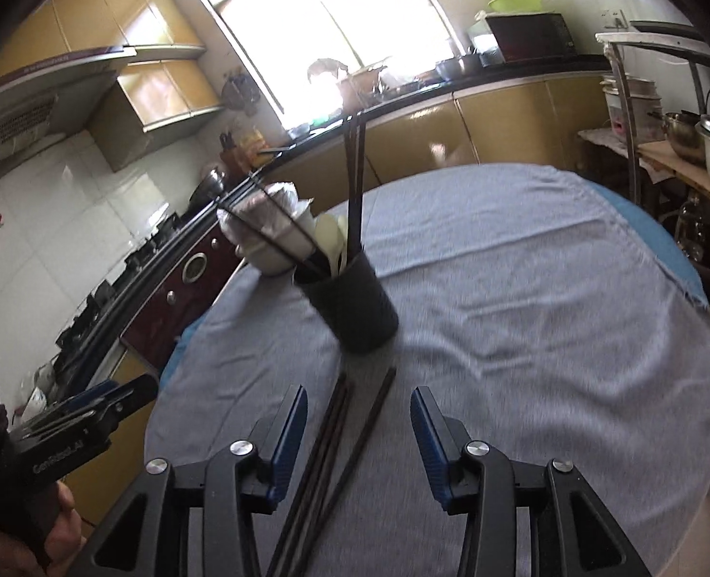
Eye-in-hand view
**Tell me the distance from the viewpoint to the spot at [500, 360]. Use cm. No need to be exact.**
23 centimetres.

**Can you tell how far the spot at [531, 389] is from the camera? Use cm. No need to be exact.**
19 centimetres.

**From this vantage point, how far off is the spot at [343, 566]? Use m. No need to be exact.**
0.15 metres.

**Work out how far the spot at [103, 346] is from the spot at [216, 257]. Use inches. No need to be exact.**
17 inches.

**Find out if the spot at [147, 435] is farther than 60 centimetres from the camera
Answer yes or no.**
No.

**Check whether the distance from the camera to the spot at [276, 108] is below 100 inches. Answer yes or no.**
Yes.

